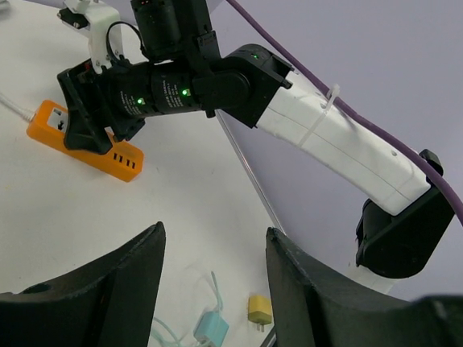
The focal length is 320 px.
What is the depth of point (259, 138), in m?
0.82
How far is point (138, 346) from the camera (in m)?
0.11
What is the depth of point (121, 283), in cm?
9.0
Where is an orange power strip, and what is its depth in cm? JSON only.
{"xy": [121, 163], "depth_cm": 47.3}
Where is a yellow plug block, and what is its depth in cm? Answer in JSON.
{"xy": [259, 305], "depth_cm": 57.9}
